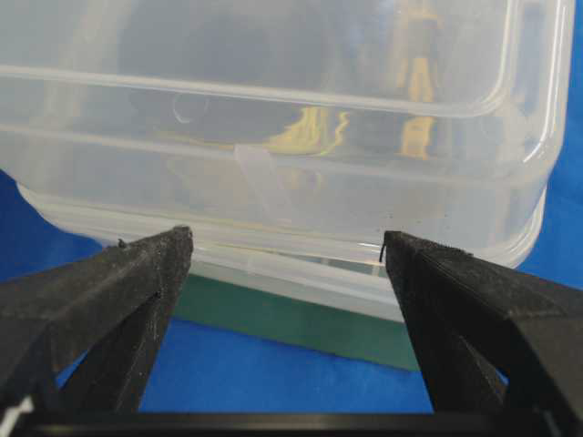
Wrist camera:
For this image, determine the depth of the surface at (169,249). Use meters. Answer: Approximately 0.145 m
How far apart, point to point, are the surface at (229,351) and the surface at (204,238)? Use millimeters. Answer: Approximately 84 mm
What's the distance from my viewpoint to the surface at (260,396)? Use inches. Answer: Approximately 10.9 in
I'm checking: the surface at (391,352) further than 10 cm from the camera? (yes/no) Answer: Yes
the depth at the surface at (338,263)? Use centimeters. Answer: Approximately 21.7 cm
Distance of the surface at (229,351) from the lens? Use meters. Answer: Approximately 0.284 m
